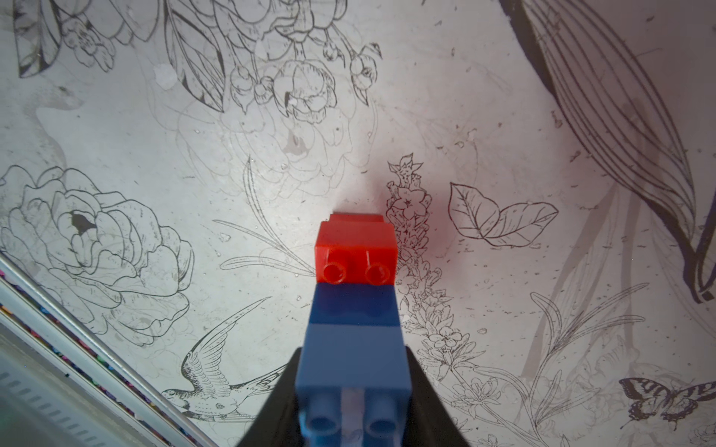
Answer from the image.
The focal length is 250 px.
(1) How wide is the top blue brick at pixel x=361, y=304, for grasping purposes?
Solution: Around 0.6 inches across.
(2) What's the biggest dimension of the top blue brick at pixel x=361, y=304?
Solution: Approximately 1.2 inches.
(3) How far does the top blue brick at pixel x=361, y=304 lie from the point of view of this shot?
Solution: Close to 3.7 inches.
